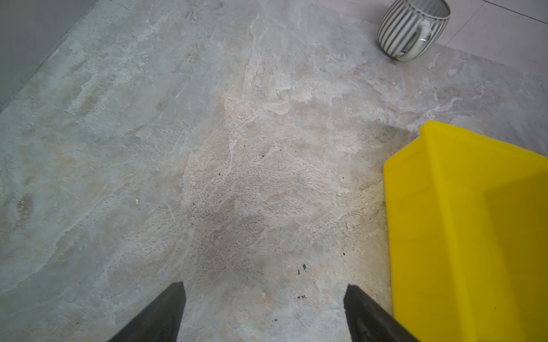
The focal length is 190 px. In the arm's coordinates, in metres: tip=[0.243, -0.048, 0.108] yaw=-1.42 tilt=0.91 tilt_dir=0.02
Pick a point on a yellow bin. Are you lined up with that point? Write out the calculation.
Yellow bin: pixel (467, 184)
Spot straight below the gripper: (246, 282)
Offset right in the image: about 0.303 m
Offset up in the image: about 0.111 m
Image right, in the arm's axes = (cos(yaw), sin(yaw)) = (cos(-1.42), sin(-1.42)) = (0.150, -0.989)
Image up, in the arm's axes = (-sin(yaw), cos(yaw)) = (0.989, 0.150)
Move = offset right * image right + offset up * image up = 0.303 * (0.150, -0.989) + 0.111 * (0.989, 0.150) = (0.155, -0.283) m
Goal = tip + move = (0.243, -0.048) + (0.155, -0.283) = (0.398, -0.331) m
Distance to move = sqrt(0.155^2 + (-0.283)^2) = 0.323 m
Lined up (within 0.02 m)? 0.323 >= 0.02, so no
